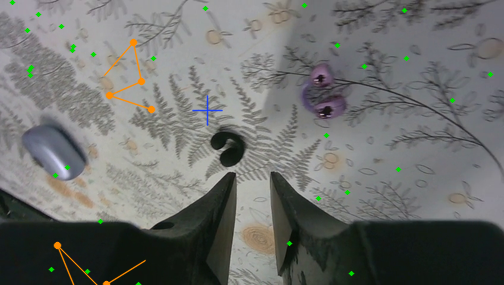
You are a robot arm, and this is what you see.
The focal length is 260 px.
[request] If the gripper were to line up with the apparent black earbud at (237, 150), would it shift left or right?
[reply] Left.
